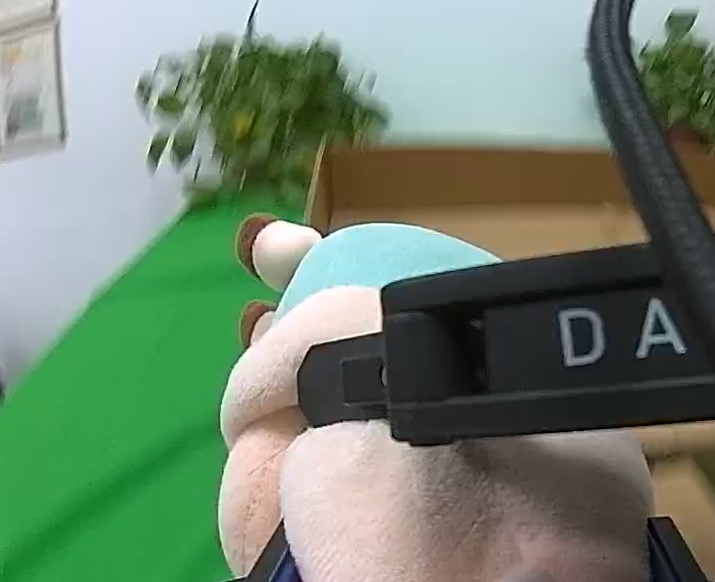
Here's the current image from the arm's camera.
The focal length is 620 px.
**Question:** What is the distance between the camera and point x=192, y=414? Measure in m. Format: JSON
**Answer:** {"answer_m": 0.446}

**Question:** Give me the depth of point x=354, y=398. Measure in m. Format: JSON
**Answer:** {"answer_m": 0.094}

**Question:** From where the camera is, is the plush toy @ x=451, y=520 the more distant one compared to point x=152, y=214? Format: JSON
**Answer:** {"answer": false}

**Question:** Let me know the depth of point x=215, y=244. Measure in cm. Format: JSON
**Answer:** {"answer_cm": 88.3}

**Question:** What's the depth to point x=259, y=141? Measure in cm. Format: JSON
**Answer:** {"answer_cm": 110.5}

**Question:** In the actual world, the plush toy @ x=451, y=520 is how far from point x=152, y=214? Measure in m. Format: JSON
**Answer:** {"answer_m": 1.576}

